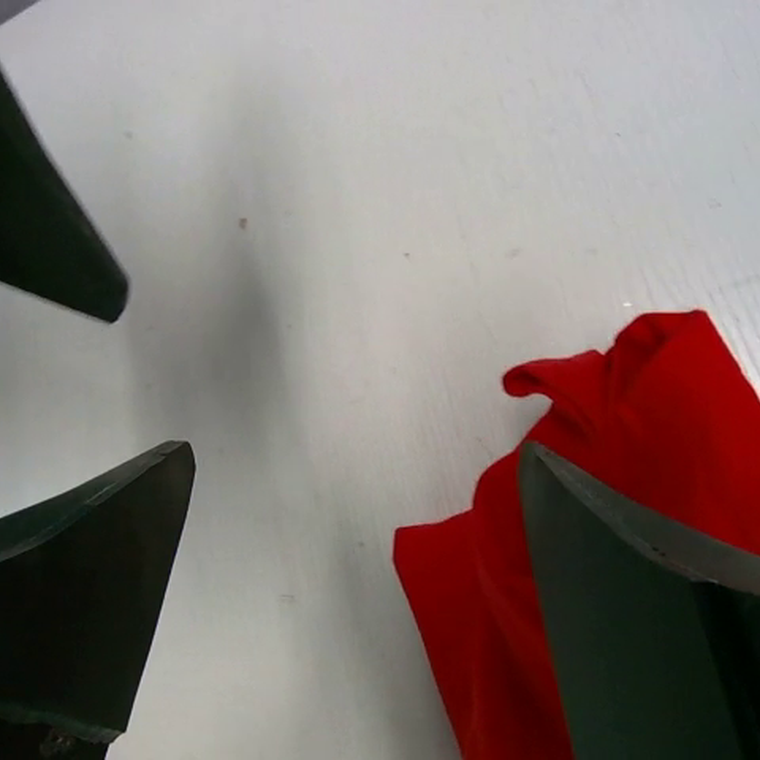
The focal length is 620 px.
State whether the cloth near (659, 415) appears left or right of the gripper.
right
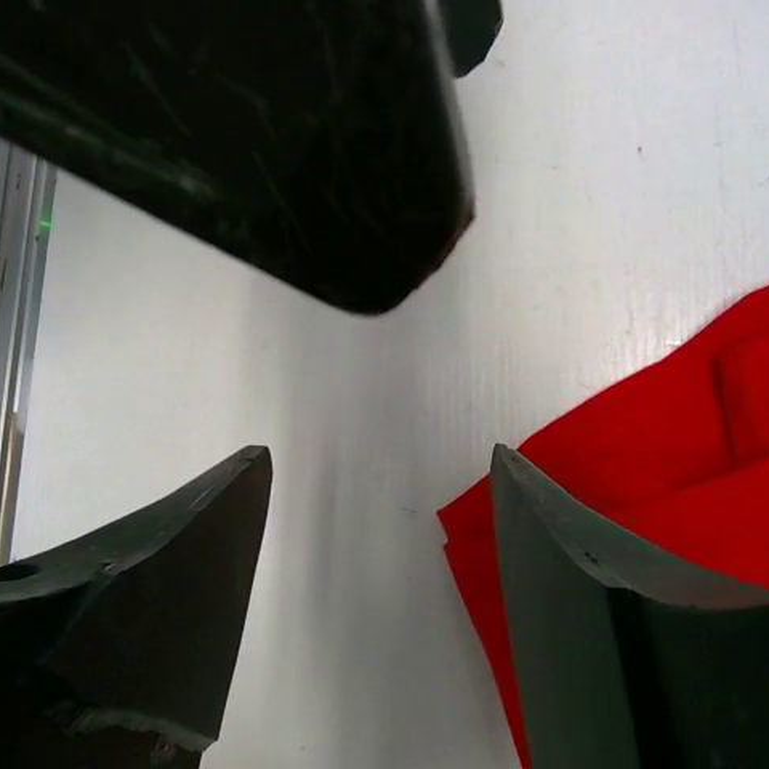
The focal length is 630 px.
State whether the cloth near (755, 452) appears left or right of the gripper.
right
